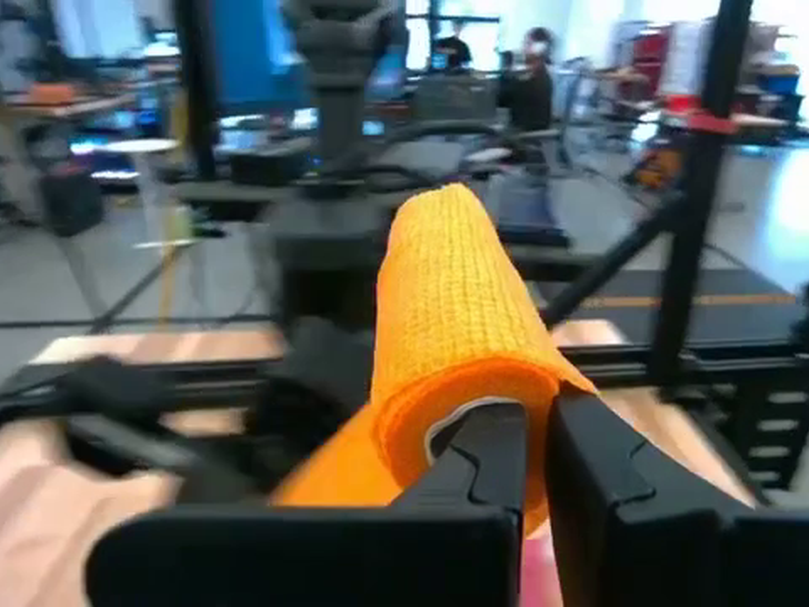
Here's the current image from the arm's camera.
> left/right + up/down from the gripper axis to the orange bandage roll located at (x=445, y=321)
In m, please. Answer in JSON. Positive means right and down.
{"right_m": -0.016, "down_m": -0.017}
